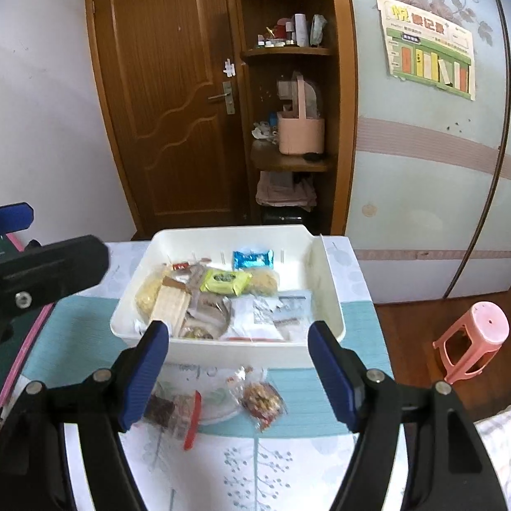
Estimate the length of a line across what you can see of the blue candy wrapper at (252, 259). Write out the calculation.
Actual span ≈ 7.6 cm
Endpoints: (233, 260), (273, 259)
Span in the image = √((273 - 233)² + (260 - 259)²) = 40 px
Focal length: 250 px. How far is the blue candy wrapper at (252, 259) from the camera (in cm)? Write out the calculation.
Distance from the camera = focal length × actual span / span in the image = 250 × 7.6 / 40 = 47.5 cm
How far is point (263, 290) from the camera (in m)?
0.401
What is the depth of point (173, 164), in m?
1.456
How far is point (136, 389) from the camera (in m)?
0.074
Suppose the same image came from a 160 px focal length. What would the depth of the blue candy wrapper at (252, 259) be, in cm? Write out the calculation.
Distance from the camera = focal length × actual span / span in the image = 160 × 7.6 / 40 = 30.4 cm
